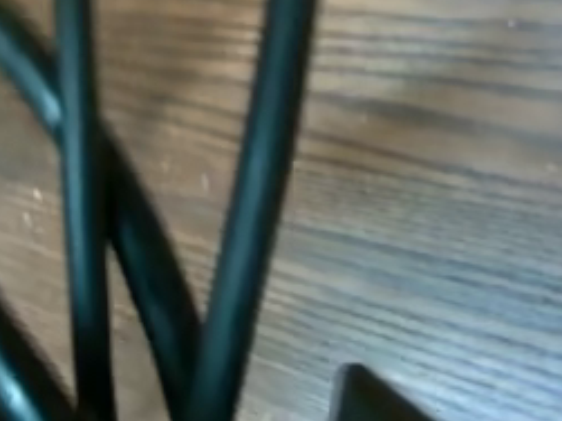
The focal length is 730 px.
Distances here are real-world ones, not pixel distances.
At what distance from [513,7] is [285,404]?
119mm

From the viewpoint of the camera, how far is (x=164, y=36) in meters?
0.193

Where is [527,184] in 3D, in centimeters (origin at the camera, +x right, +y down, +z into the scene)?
(5.1, -0.6, 16.7)

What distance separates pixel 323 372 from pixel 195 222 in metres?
0.052

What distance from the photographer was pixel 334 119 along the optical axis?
180 millimetres

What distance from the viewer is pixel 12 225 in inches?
9.40

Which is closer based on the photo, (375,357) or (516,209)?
(516,209)

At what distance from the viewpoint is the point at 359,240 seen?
0.615 feet

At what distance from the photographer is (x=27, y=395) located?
0.084 metres

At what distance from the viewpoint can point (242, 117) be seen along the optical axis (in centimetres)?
19.0

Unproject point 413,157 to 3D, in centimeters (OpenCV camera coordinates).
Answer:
(2.9, -1.3, 17.5)

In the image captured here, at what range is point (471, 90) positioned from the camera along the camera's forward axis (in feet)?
0.543

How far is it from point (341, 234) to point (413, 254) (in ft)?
0.058

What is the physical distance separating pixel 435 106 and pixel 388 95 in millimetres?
11

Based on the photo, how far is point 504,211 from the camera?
0.560 feet

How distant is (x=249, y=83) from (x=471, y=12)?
55 millimetres

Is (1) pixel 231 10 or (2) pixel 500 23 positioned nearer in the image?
(2) pixel 500 23

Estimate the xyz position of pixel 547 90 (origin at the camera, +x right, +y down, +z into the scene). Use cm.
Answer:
(5.4, -2.5, 15.9)

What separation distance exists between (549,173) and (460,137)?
0.019 m

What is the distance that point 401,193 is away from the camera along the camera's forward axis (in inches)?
7.05
